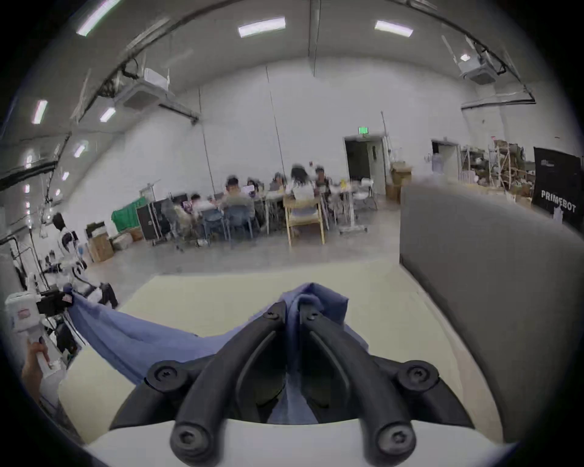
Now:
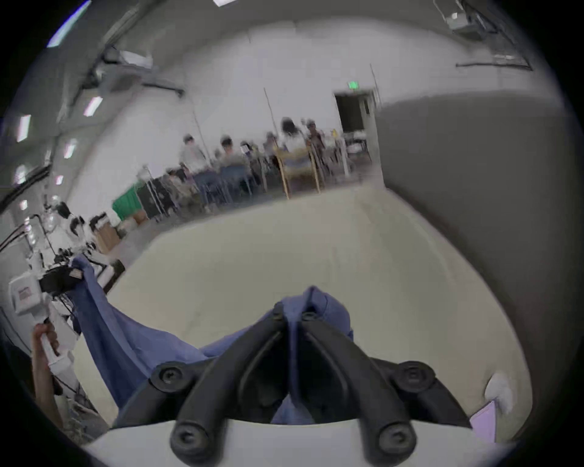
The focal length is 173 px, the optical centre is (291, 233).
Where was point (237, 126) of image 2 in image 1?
[245, 162]
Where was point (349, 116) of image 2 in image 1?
[356, 160]
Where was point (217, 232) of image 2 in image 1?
[214, 302]
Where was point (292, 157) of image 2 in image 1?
[299, 207]
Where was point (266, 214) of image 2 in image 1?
[270, 290]
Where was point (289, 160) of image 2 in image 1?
[296, 210]
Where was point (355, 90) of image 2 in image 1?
[364, 136]
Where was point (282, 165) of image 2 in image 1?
[287, 212]
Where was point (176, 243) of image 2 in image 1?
[168, 301]
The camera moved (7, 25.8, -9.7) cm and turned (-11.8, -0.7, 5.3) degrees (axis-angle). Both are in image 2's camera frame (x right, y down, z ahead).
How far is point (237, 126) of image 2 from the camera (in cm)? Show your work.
Same point in image 1: (245, 162)
Lens distortion: too large to triangulate
Depth ≈ 485.7 cm
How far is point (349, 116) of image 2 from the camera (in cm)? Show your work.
Same point in image 1: (356, 160)
Lens distortion: too large to triangulate
Depth ≈ 499.3 cm
